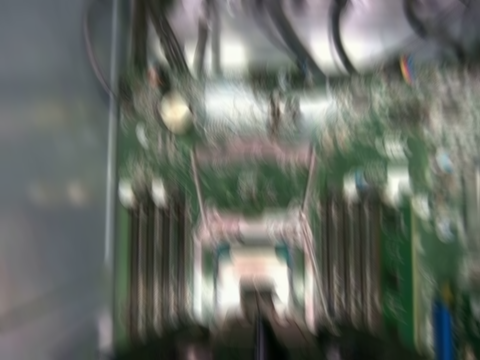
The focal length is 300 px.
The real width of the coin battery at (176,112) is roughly 2.3 cm.
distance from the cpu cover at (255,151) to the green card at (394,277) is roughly 11.1 cm
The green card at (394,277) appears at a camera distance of 16.8 cm.
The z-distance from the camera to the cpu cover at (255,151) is 19.6 cm.
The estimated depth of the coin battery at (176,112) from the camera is 19.5 cm.
